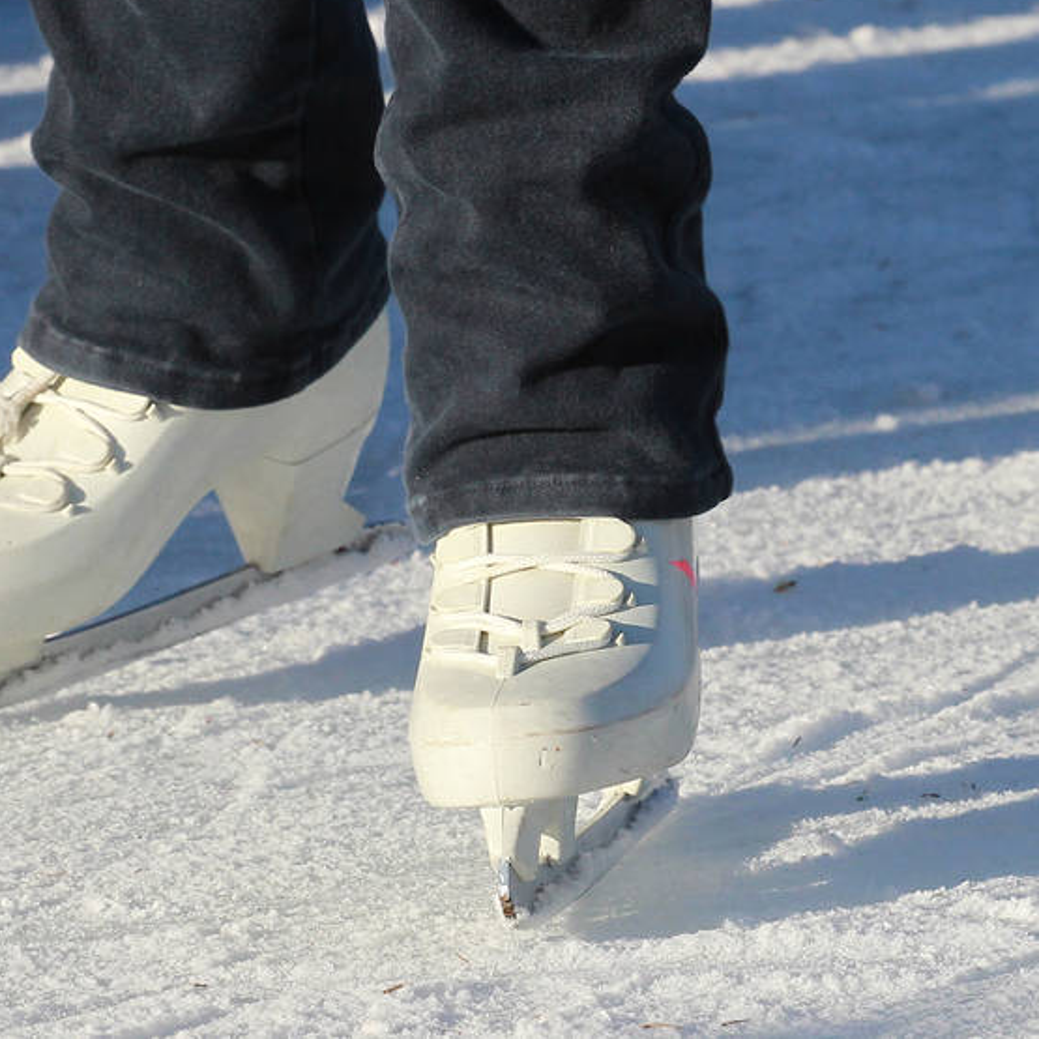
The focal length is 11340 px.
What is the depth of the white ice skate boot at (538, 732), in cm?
448.1
